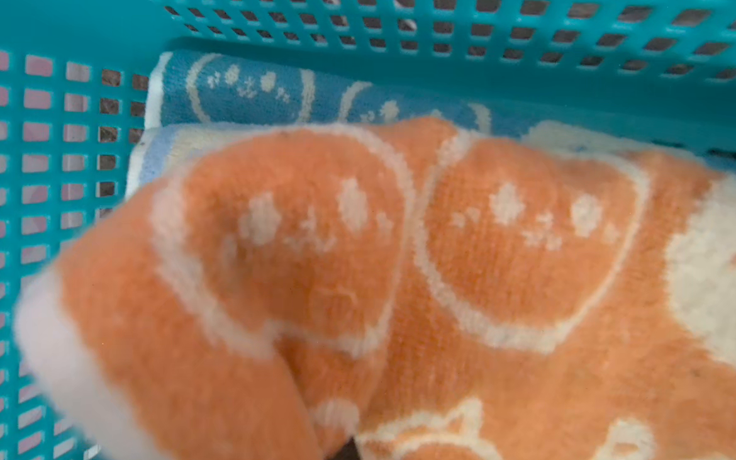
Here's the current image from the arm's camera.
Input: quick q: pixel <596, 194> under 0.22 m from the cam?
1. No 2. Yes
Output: 2
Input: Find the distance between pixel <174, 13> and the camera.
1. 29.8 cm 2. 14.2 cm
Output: 2
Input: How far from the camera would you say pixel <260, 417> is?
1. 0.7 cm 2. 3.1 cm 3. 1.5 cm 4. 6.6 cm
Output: 4
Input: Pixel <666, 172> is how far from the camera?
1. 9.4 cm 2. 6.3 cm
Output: 1
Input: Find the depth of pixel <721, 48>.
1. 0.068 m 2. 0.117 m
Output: 2
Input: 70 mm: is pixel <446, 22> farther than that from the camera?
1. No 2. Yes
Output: 2
